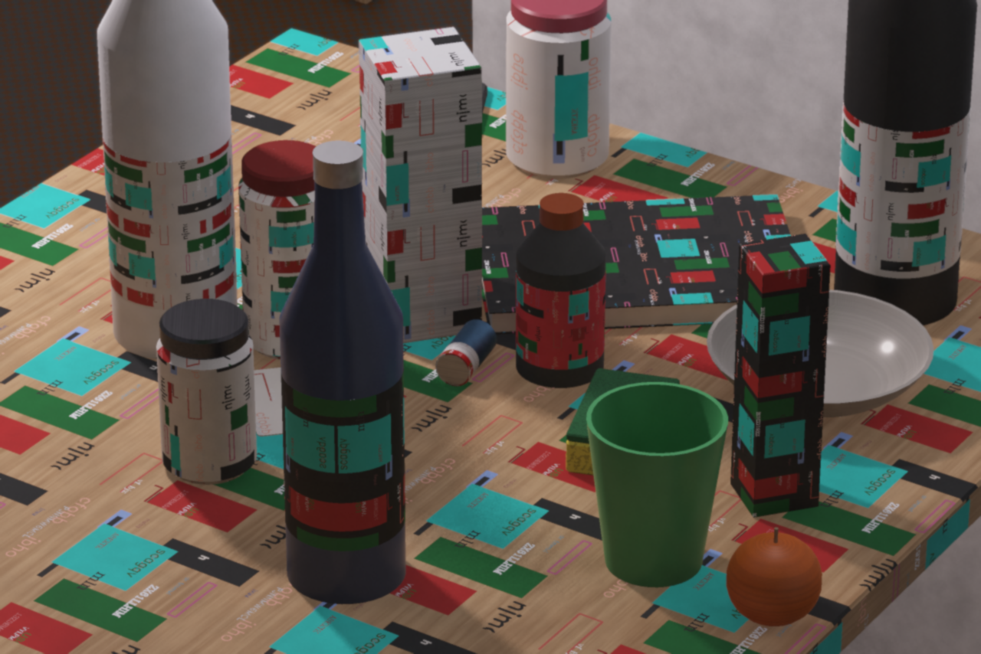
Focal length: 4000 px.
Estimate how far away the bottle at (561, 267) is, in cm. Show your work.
Actual span ≈ 13.6 cm
Endpoints: (561, 193), (561, 387)
Span in the image = 387 - 193 = 194 px
Depth = focal length × actual span / span in the image = 4000 × 13.6 / 194 = 280.4 cm
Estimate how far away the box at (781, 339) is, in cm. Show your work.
Actual span ≈ 18.8 cm
Endpoints: (775, 513), (785, 237)
Span in the image = √((785 - 775)² + (513 - 237)²) = 276 px
Depth = focal length × actual span / span in the image = 4000 × 18.8 / 276 = 272.5 cm
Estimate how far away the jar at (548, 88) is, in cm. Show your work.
Actual span ≈ 7.7 cm
Endpoints: (507, 88), (609, 89)
Span in the image = √((609 - 507)² + (89 - 88)²) = 102 px
Depth = focal length × actual span / span in the image = 4000 × 7.7 / 102 = 302.0 cm
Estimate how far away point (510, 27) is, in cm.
297.0
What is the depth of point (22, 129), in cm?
484.7
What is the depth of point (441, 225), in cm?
276.0
